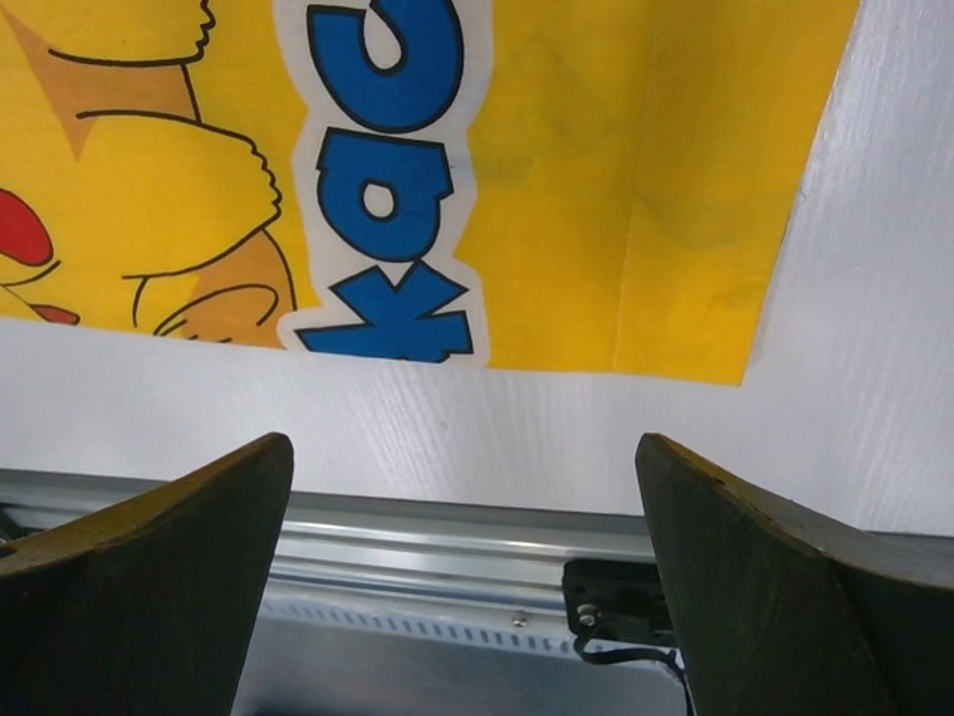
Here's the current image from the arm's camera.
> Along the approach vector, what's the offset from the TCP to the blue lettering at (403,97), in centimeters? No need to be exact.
8
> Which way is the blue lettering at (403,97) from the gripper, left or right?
left
